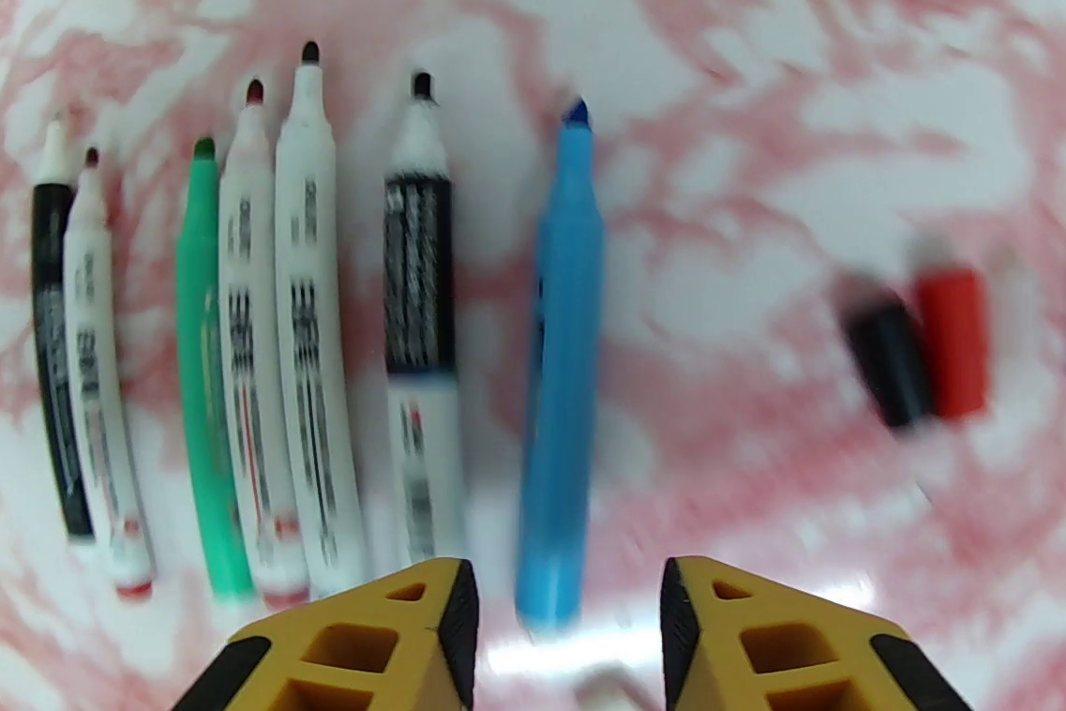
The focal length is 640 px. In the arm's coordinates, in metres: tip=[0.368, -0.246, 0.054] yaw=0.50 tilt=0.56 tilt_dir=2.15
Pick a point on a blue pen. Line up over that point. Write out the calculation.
Blue pen: at (561, 403)
Where the gripper would land: (542, 503)
Gap right in the picture ≈ 0.004 m
Gap up in the picture ≈ 0.022 m
Picture right, in the arm's axes = (cos(yaw), sin(yaw)) = (cos(0.50), sin(0.50)) = (0.878, 0.479)
Picture up, in the arm's axes = (-sin(yaw), cos(yaw)) = (-0.479, 0.878)
Move = gap right × picture right + gap up × picture up = 0.004 × (0.878, 0.479) + 0.022 × (-0.479, 0.878) = (-0.007, 0.021) m
New position = tip + move = (0.368, -0.246) + (-0.007, 0.021) = (0.361, -0.225) m
Distance to move = √((-0.007)² + 0.021²) = 0.022 m
Lined up to begin with (within 0.02 m)? 0.022 ≥ 0.02, so no
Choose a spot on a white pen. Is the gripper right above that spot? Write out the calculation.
White pen: at (102, 436)
Where the gripper would land: (542, 503)
Gap right in the picture ≈ -0.119 m
Gap up in the picture ≈ 0.005 m
Picture right, in the arm's axes = (cos(yaw), sin(yaw)) = (cos(0.50), sin(0.50)) = (0.878, 0.479)
Picture up, in the arm's axes = (-sin(yaw), cos(yaw)) = (-0.479, 0.878)
Move = gap right × picture right + gap up × picture up = -0.119 × (0.878, 0.479) + 0.005 × (-0.479, 0.878) = (-0.107, -0.053) m
New position = tip + move = (0.368, -0.246) + (-0.107, -0.053) = (0.261, -0.299) m
Distance to move = √((-0.107)² + (-0.053)²) = 0.119 m
Lined up (within 0.02 m)? 0.119 ≥ 0.02, so no
